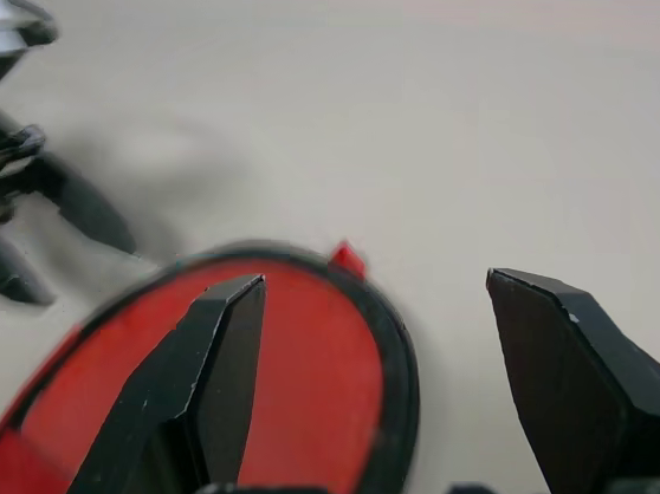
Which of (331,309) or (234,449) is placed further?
(331,309)

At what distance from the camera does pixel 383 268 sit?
263 millimetres

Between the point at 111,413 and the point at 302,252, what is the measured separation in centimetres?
21.4

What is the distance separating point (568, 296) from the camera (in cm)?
7.8

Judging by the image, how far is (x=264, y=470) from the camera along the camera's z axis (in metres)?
0.194

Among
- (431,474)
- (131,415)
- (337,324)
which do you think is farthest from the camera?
(337,324)

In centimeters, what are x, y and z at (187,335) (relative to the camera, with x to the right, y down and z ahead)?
(-2.2, 1.4, 7.3)

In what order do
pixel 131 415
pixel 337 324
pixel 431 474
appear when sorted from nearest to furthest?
pixel 131 415
pixel 431 474
pixel 337 324

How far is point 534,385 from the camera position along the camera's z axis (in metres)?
0.082

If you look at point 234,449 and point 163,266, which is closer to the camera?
point 234,449

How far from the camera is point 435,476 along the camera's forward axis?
0.610 ft

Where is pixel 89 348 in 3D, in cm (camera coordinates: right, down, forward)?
(-12.5, 5.3, 24.1)

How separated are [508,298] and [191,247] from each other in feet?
0.740

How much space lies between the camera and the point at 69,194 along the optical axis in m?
0.255

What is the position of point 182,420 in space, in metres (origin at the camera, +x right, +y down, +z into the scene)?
(-0.019, 0.022, 0.060)

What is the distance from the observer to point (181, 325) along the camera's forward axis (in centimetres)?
7.5

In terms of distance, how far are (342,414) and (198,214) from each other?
0.164m

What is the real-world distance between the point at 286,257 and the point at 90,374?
118 mm

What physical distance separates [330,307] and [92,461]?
0.622 feet

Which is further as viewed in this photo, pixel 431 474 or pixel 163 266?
pixel 163 266

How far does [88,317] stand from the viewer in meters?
0.258

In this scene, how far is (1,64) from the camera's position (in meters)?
0.203

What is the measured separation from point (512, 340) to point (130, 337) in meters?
0.207
